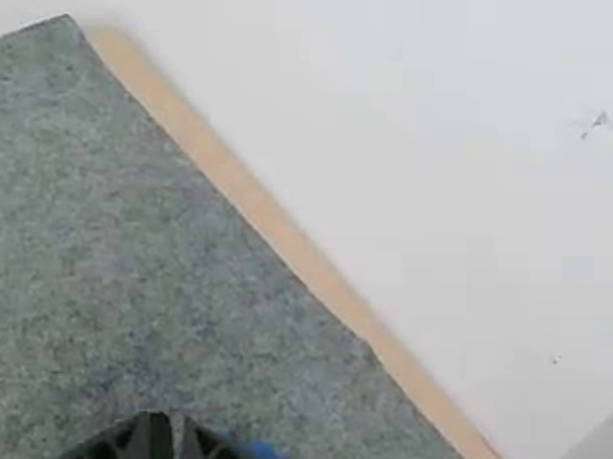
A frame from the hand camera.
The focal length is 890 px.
The spot at pixel x=512, y=56 — depth in m? A rough figure will do.
Answer:
0.42
Please tell me the depth of the wall at pixel x=468, y=4 as seen from the camera. I need it in m. A rough figure will do.
Answer:
0.43
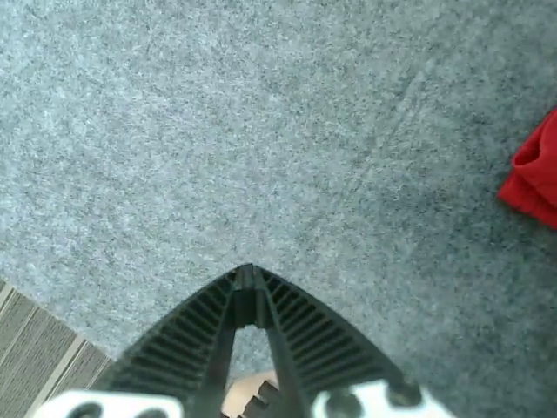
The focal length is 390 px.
The spot at pixel x=197, y=28 — depth in m? A rough figure will do.
Answer:
0.22
Please tell me the depth of the mat at pixel x=261, y=131 as seen from the camera. I need it in m. A rough figure will do.
Answer:
0.22
